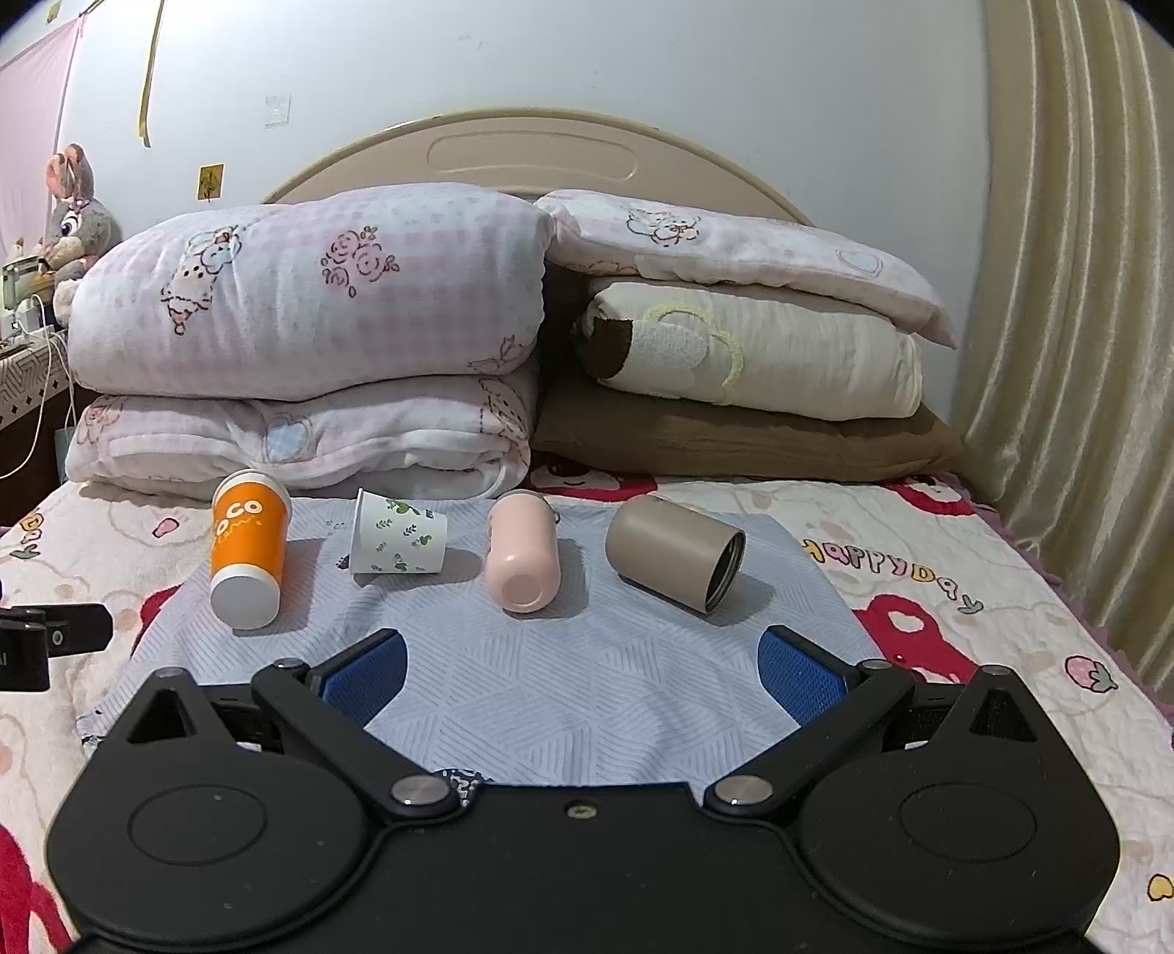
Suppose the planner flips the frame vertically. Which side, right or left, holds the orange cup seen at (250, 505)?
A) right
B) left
B
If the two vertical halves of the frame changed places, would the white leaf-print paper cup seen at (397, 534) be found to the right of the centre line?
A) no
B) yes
B
